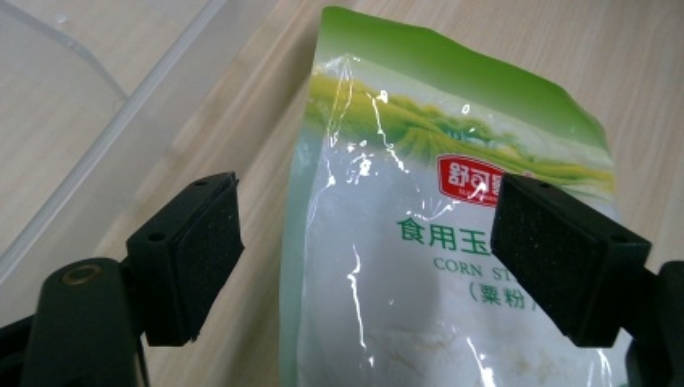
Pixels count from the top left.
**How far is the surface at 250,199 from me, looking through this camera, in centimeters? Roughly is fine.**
approx. 14 cm

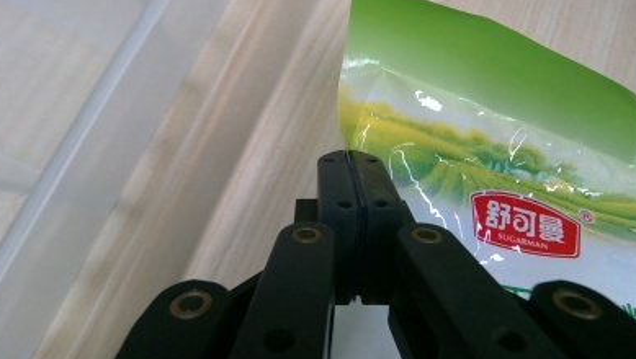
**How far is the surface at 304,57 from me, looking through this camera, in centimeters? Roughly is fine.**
approx. 14 cm

